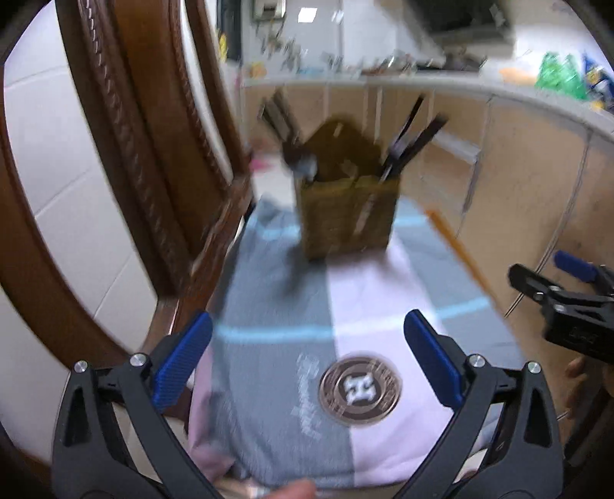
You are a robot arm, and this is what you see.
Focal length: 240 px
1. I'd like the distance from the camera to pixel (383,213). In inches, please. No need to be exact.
13
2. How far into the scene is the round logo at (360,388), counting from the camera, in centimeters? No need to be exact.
20
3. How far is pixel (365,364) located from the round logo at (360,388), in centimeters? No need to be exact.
3
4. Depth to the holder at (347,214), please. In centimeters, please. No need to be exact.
32
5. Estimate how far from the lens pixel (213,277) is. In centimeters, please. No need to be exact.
24
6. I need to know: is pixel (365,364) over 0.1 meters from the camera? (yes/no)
Yes.
